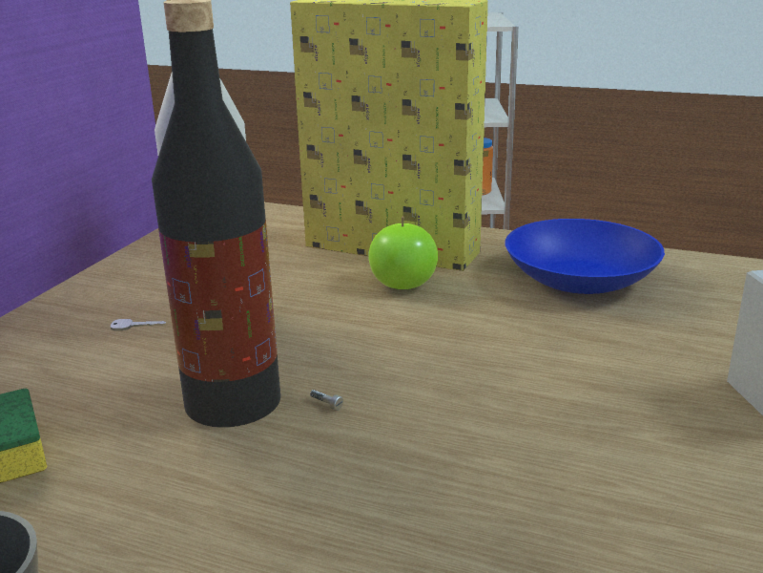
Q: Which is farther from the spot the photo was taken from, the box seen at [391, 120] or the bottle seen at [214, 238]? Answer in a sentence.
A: Checking the box seen at [391, 120] against the bottle seen at [214, 238], the farther from the camera turns out to be the box.
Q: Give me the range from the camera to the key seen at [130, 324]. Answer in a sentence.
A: The range from the camera to the key seen at [130, 324] is 30.2 inches.
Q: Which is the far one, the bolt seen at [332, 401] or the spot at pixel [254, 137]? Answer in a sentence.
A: Between the bolt seen at [332, 401] and the spot at pixel [254, 137], the more distant from the lens is the spot at pixel [254, 137].
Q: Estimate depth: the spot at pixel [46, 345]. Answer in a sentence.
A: From the lens, the spot at pixel [46, 345] is about 29.1 inches away.
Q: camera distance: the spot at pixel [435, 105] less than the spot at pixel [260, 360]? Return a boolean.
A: false
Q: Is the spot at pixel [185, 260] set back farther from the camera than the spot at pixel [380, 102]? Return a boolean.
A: false
